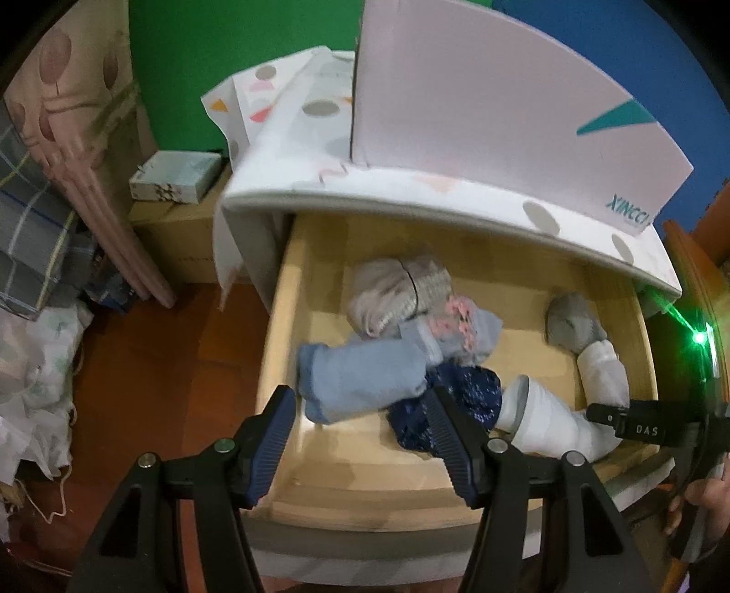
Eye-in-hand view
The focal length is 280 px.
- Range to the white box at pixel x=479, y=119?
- roughly 0.124 metres
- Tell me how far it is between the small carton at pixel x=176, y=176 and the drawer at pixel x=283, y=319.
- roughly 0.480 metres
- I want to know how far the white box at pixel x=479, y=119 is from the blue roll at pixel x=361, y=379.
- roughly 0.190 metres
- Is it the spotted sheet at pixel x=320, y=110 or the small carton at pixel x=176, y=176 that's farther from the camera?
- the small carton
